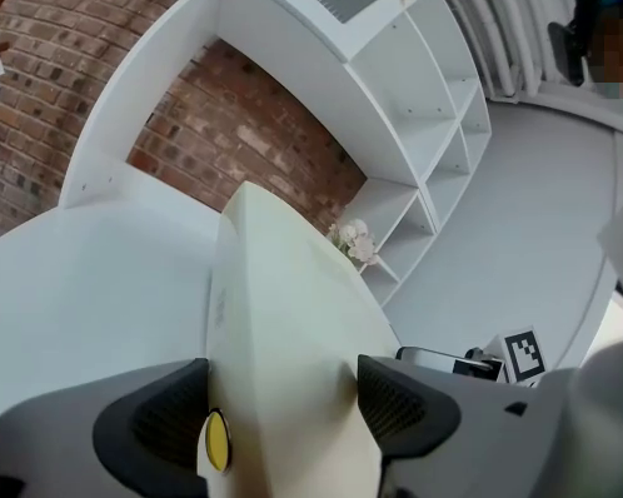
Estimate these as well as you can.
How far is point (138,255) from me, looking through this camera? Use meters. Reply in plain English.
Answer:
Approximately 0.243 m.
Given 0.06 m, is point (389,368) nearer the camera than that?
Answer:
no
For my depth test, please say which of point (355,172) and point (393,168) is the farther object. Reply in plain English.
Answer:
Point (355,172) is deeper.
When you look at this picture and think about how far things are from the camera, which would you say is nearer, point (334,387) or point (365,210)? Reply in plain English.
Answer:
Point (334,387), I think.
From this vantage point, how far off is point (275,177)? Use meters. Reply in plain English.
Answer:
It's 0.641 m away.
